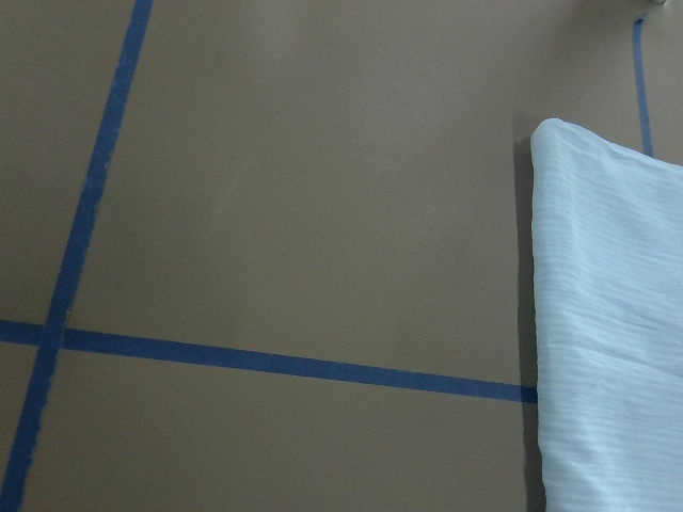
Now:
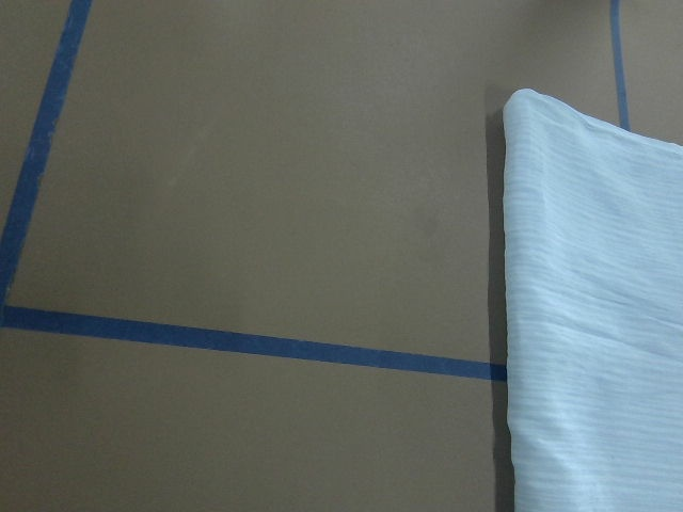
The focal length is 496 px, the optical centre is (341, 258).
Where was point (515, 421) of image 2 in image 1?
[547, 444]
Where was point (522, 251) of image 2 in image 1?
[551, 276]
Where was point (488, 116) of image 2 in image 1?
[516, 143]
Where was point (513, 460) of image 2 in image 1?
[544, 481]
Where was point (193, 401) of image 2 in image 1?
[239, 421]
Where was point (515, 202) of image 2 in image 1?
[544, 228]
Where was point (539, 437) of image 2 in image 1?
[570, 460]
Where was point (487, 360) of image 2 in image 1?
[517, 382]
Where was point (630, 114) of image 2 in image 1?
[653, 139]
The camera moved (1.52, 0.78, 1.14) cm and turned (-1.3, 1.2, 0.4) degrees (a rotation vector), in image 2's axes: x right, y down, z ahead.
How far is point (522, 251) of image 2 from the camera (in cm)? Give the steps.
Same point in image 1: (551, 276)
Lens distortion: small
Corrected for the turn = (551, 276) rotated by (1.3, -1.2, -0.4) degrees = (539, 263)
Disparity in x = 539 - 522 = 17 px
Pixels from centre = 539 - 341 = 198 px
Depth = (focal length * move right - pixels from centre * move ahead) / disparity = (496 * 1.52 - 198 * 1.14) / 17 = (753.92 - 225.72) / 17 = 528.2 / 17 = 31.1 cm
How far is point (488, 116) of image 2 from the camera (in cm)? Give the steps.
Same point in image 1: (516, 143)
Lens distortion: small
Corrected for the turn = (516, 143) rotated by (1.3, -1.2, -0.4) degrees = (504, 131)
Disparity in x = 504 - 488 = 16 px
Pixels from centre = 504 - 341 = 163 px
Depth = (focal length * move right - pixels from centre * move ahead) / disparity = (496 * 1.52 - 163 * 1.14) / 16 = (753.92 - 185.82) / 16 = 568.1 / 16 = 35.5 cm
